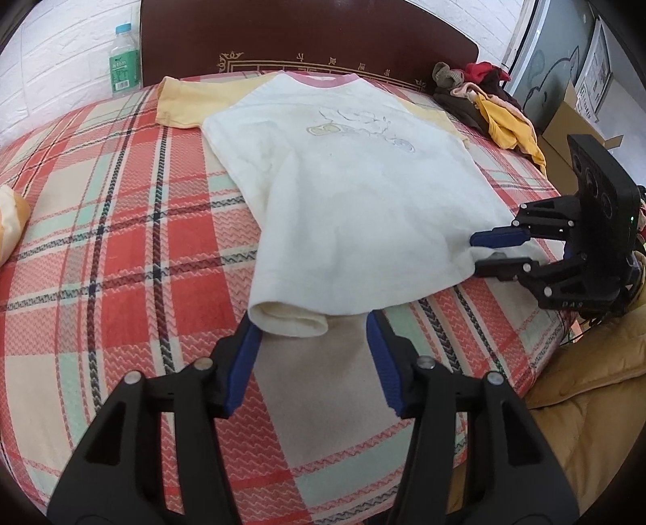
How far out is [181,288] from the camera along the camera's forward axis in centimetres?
12.6

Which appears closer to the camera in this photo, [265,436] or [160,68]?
[265,436]

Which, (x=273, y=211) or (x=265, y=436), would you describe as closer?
(x=265, y=436)

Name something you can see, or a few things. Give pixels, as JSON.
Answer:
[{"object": "water bottle", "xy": [124, 60]}, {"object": "dark headboard", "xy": [306, 36]}]

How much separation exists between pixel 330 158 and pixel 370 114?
0.456ft

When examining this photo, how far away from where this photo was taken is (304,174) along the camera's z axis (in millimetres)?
184

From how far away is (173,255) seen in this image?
5.41 inches

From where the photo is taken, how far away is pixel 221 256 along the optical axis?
0.144m

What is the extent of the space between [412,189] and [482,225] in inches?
3.33

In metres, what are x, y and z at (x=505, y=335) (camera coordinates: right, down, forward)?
(0.154, 0.065, 0.148)

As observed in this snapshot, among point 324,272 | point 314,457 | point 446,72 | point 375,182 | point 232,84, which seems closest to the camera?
point 314,457

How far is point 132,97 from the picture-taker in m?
0.265

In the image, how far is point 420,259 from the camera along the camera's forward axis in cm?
16.6

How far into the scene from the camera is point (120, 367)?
0.091 metres

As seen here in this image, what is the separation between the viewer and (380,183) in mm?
202

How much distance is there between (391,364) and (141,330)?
0.124 metres

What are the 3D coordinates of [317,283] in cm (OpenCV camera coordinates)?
(0.2, 1.5, 13.0)

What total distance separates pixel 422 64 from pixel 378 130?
459 millimetres
